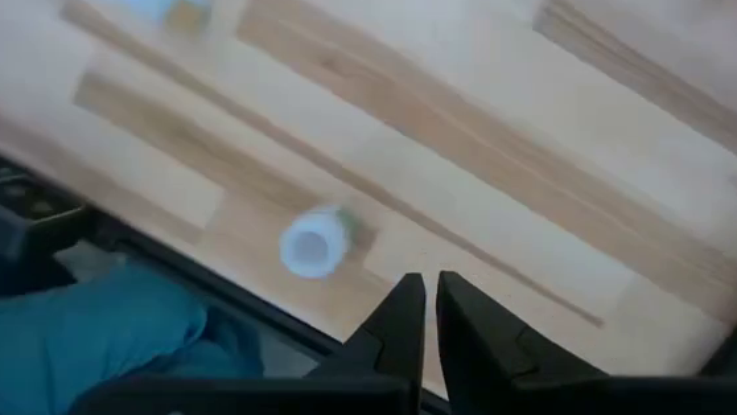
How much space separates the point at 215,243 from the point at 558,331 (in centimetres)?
24.1

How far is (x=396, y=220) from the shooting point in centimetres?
28.0

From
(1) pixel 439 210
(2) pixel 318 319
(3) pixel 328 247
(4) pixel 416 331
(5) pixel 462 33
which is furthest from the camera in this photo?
(2) pixel 318 319

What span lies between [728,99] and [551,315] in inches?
6.67

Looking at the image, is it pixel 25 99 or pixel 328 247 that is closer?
pixel 328 247

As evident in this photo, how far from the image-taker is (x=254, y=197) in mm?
284

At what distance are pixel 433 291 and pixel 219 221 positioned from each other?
0.744ft

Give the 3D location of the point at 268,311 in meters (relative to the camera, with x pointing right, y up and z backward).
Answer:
(-0.069, -0.072, -0.299)

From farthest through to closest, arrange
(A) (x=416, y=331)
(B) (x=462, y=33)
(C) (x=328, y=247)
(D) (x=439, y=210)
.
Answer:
(D) (x=439, y=210) > (B) (x=462, y=33) > (C) (x=328, y=247) > (A) (x=416, y=331)

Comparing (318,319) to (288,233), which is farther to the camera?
(318,319)

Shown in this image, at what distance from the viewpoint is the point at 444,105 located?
10.29 inches

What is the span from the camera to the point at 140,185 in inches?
11.35

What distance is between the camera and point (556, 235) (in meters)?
0.273

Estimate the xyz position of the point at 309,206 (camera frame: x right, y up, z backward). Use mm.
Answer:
(-38, 0, -282)

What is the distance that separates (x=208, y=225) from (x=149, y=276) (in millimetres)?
61

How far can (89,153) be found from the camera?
286mm

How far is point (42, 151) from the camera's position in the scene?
0.947ft

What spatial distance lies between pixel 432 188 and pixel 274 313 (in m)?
0.139

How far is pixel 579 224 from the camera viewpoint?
270 mm

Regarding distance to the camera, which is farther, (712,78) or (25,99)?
(25,99)

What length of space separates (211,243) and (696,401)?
0.956 feet

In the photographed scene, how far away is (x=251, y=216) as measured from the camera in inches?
11.29

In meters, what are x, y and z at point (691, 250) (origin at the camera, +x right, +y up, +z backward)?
(0.210, -0.028, -0.267)
